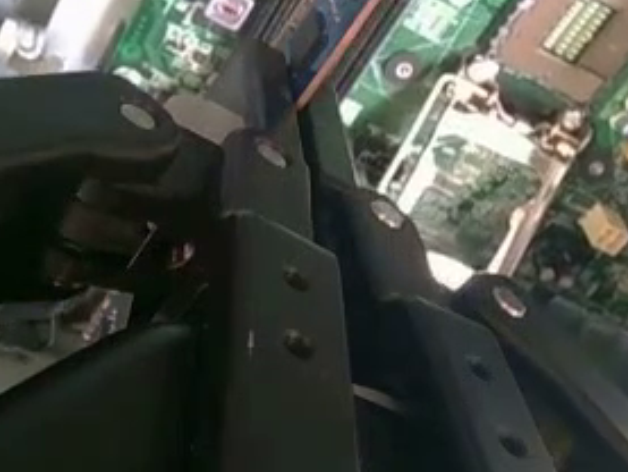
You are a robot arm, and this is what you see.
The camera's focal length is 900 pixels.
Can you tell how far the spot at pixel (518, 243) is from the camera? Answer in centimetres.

approx. 29.6 centimetres

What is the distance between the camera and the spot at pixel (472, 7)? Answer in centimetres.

approx. 26.3 centimetres

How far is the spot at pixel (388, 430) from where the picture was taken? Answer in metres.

approx. 0.090 metres

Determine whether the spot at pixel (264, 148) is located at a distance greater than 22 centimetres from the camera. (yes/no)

no

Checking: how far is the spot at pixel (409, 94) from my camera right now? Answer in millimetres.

approx. 279 millimetres

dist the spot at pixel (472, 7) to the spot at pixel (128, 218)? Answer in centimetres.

approx. 18.3 centimetres

